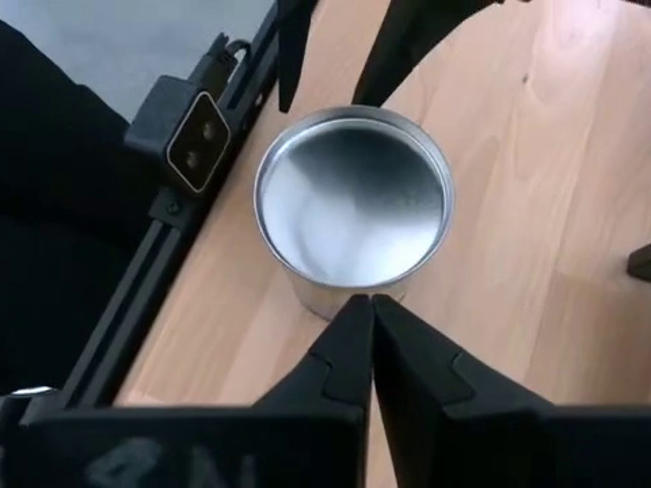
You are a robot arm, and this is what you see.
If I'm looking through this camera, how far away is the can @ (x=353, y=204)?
15.1 cm
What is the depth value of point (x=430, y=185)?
15.2 cm
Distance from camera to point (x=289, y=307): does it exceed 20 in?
no
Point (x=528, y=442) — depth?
3.9 cm
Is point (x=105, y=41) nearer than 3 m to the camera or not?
yes
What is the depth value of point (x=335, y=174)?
15.4 cm
